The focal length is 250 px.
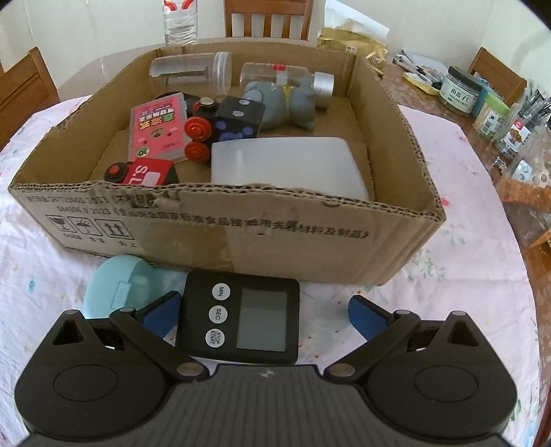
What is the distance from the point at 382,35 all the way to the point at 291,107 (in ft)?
0.955

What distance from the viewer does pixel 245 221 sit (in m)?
0.104

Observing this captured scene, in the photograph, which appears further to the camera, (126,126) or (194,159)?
(126,126)

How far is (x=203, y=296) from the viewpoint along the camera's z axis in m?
0.142

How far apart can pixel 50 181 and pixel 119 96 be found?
0.117 m

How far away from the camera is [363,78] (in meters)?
0.213

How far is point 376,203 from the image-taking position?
0.093 m

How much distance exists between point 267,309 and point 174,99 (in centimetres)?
20.3

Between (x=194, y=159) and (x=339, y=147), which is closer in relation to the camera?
(x=339, y=147)

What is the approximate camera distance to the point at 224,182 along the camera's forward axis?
0.128m

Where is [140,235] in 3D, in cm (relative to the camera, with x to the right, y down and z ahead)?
(-6.6, 0.0, 12.4)

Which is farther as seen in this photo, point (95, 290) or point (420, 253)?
point (420, 253)

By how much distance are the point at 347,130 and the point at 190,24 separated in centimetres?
35.1

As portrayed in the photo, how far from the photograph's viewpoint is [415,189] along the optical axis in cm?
11.8

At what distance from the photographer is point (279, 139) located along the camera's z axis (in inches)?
5.71

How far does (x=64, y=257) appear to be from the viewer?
157mm

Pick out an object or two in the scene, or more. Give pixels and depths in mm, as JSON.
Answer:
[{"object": "translucent white plastic container", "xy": [285, 165], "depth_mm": 135}, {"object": "pale blue round container", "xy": [115, 287], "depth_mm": 129}, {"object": "cardboard box", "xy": [240, 226], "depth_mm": 108}, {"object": "pink floral tablecloth", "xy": [458, 275], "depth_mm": 161}, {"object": "pink card case", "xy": [158, 127], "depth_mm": 190}, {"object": "black digital timer", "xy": [240, 317], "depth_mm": 137}]

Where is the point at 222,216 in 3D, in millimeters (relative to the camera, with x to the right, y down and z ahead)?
(-18, -8, 103)
